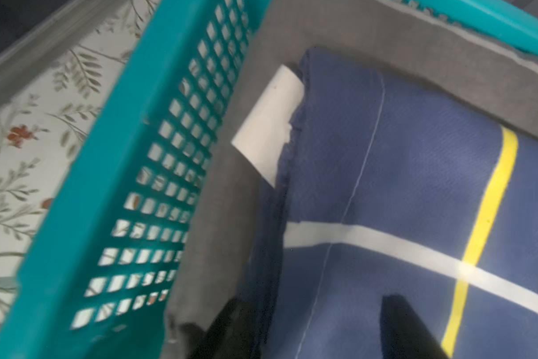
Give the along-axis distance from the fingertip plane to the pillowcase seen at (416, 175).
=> Approx. 43 millimeters
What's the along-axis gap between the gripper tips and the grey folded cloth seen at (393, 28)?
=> Approx. 97 millimeters
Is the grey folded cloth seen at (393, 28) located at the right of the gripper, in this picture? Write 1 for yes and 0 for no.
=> 1
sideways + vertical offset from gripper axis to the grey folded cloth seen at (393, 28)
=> Right by 42 millimeters / up by 67 millimeters
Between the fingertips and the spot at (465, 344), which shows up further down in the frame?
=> The spot at (465, 344)
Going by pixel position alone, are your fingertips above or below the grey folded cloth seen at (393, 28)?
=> Below
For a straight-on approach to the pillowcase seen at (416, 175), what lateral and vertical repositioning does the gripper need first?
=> Right by 44 millimeters / up by 20 millimeters
